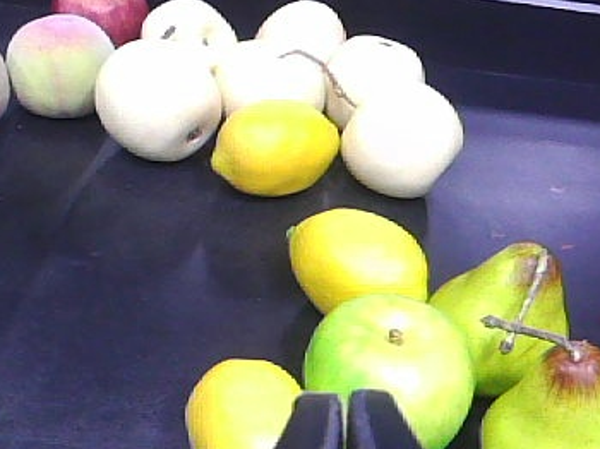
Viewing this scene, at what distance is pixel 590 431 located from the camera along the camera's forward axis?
35.2 cm

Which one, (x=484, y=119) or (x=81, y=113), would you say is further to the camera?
(x=484, y=119)

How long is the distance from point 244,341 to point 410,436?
37.6 cm

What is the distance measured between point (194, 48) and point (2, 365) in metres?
0.307

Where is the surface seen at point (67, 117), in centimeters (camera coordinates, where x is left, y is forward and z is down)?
(17.3, 64.7, -8.0)

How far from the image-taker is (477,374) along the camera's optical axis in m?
0.420

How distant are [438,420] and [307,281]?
5.22 inches

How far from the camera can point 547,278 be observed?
41.4 cm

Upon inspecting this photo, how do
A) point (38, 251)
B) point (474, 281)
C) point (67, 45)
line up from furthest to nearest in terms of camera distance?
point (67, 45) → point (38, 251) → point (474, 281)

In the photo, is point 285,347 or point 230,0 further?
point 230,0

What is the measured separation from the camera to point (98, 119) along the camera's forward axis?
66.1 cm

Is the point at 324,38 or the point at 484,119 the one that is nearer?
the point at 324,38

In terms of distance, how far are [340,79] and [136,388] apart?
30.2cm

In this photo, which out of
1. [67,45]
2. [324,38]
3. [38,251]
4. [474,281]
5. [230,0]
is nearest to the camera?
[474,281]

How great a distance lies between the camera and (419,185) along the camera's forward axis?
1.914ft

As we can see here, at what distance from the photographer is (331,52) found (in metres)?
0.674

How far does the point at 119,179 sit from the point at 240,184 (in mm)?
88

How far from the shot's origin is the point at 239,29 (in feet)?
2.677

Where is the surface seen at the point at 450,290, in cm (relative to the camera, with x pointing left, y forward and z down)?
(-8.0, 44.6, 3.5)

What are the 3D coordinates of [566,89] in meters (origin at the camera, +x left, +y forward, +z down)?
(-0.253, 0.800, -0.128)

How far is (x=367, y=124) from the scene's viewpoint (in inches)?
22.85

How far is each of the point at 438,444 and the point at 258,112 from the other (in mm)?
278

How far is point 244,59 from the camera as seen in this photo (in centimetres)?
62.2
